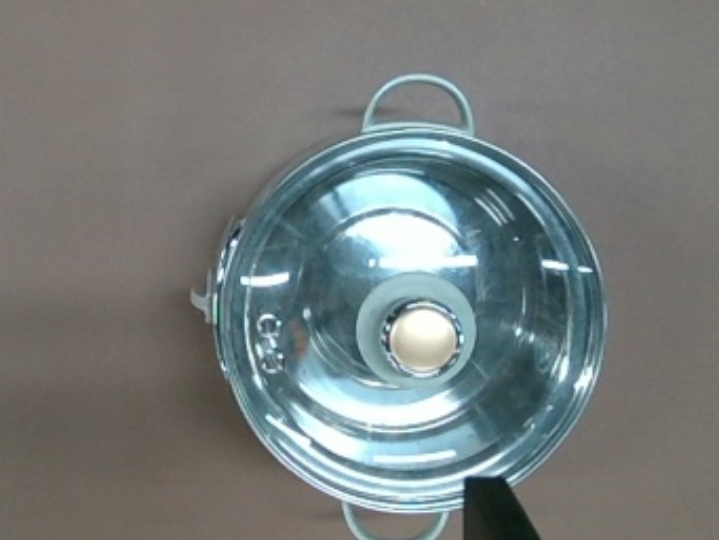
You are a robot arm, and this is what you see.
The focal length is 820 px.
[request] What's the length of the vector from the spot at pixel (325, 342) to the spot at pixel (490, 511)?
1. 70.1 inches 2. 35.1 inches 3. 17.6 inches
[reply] 3
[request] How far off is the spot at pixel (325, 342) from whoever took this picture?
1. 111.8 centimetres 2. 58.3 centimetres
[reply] 2
